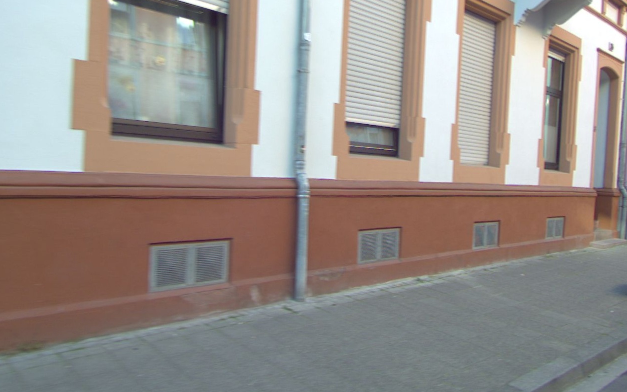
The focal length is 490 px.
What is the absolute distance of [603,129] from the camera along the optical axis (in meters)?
12.0

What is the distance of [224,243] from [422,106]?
11.4 feet

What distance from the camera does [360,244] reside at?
19.4 ft

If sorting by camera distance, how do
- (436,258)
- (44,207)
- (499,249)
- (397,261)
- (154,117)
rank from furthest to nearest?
(499,249) > (436,258) > (397,261) > (154,117) > (44,207)

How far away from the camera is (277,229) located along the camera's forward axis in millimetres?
4883

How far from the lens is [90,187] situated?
139 inches

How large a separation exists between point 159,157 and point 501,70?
6170 mm

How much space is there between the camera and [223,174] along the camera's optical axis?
447cm

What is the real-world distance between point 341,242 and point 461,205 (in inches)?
104

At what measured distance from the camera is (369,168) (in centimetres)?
595

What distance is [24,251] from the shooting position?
323 centimetres

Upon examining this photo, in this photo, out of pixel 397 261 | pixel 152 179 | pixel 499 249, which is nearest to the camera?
pixel 152 179

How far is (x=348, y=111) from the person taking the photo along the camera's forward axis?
591cm

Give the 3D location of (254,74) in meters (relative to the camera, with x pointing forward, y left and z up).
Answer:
(4.61, 0.57, 1.12)

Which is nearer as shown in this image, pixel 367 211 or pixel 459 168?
pixel 367 211

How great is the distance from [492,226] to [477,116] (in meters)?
1.70

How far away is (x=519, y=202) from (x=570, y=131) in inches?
104

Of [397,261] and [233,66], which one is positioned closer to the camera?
[233,66]

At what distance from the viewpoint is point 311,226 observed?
5213 millimetres

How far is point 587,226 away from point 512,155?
3985mm

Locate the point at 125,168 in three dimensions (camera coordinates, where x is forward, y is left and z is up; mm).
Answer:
(3811, 1517, 214)

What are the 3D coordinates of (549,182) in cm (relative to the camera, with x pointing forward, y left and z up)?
(968, -441, 25)

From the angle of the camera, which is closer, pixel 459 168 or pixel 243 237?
pixel 243 237
